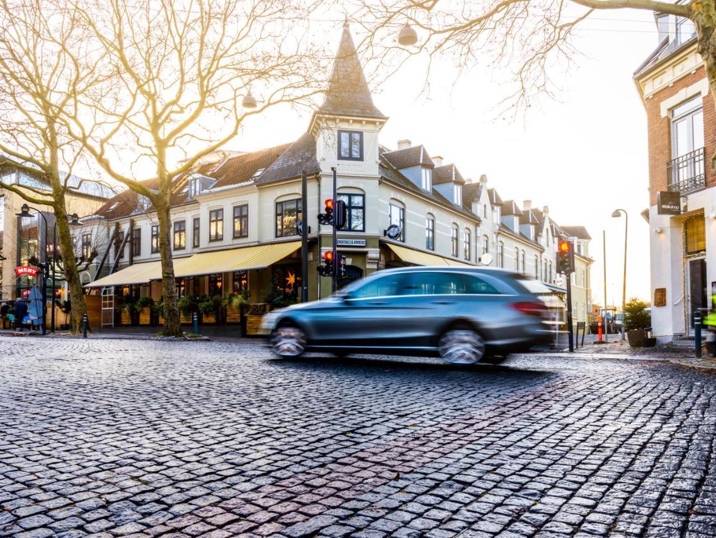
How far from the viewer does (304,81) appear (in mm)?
21415

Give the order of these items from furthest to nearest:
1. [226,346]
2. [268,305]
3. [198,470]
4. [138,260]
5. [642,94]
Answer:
[138,260]
[268,305]
[642,94]
[226,346]
[198,470]

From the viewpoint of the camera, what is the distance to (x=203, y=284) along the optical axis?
107ft

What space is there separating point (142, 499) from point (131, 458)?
0.93 meters

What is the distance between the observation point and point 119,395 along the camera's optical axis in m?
6.94

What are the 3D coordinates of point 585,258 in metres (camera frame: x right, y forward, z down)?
(26.00, 67.60, -1.15)

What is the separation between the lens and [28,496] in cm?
337

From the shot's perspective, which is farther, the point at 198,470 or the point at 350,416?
the point at 350,416

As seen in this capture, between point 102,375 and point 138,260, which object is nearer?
point 102,375

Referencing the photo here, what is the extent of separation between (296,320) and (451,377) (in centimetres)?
349

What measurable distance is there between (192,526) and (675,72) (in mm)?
19541

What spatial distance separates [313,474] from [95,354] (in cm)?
1081

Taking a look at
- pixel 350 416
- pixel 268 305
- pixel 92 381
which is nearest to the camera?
pixel 350 416

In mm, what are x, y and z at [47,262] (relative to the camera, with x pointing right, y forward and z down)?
(-15576, 29551, -347)

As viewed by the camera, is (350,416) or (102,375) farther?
(102,375)

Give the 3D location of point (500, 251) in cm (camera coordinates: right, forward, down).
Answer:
(1071, 4445, -128)

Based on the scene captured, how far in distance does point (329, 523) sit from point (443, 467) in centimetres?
124

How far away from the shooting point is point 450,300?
379 inches

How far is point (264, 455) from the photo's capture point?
4279 mm

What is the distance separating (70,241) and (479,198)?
25.9 m

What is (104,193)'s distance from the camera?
5722cm

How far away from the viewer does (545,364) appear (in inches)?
449

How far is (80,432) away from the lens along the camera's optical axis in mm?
4956
